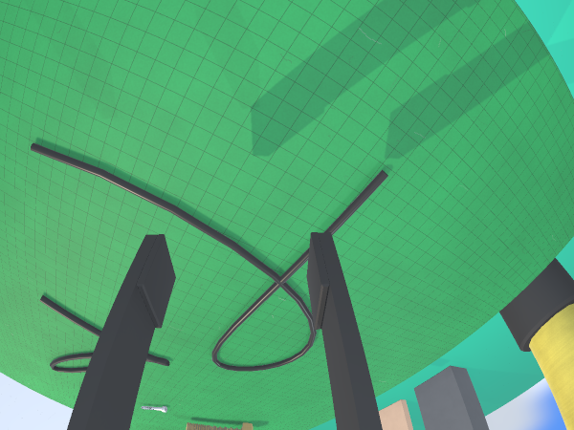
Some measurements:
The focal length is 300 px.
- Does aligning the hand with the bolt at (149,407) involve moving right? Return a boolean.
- false
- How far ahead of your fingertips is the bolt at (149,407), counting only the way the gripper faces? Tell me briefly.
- Around 1.6 inches forward.
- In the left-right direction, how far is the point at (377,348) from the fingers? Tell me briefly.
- From here, 3.7 inches right.
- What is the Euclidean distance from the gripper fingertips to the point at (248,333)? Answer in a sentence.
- It measures 4.4 inches.
